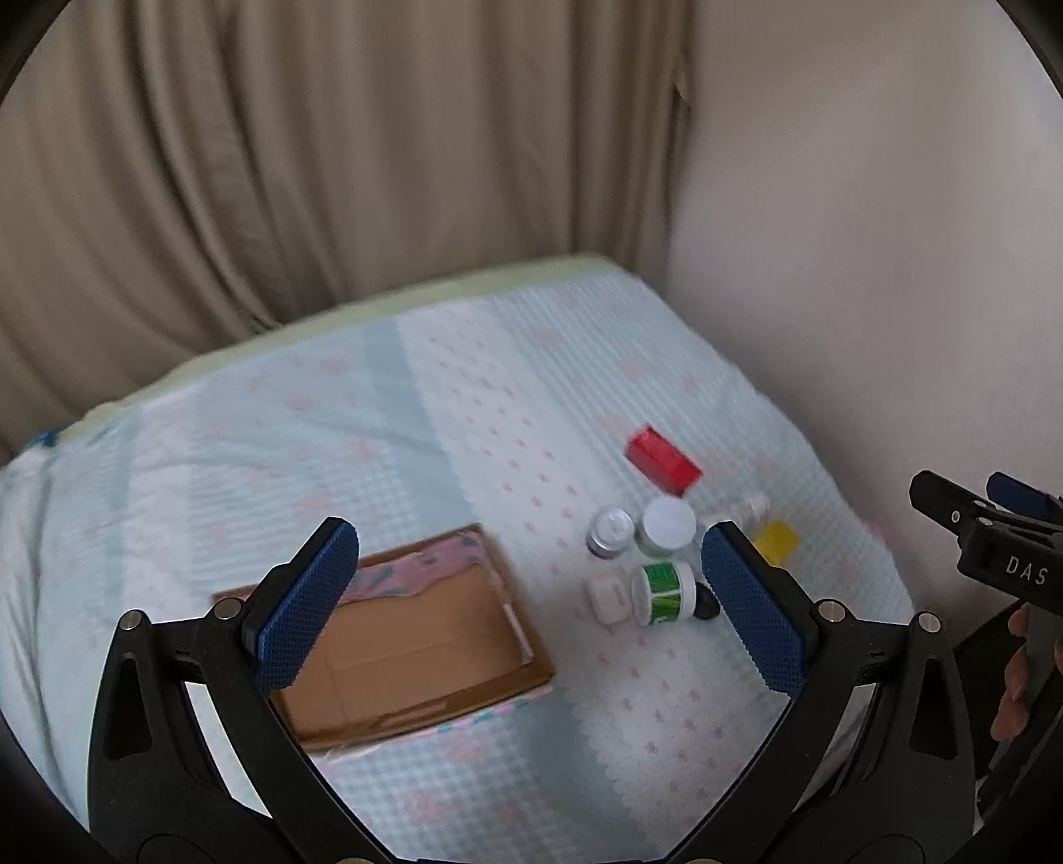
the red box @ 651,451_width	2.2 inches.
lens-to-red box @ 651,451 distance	21.3 inches.
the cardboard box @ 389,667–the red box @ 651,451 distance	16.8 inches.
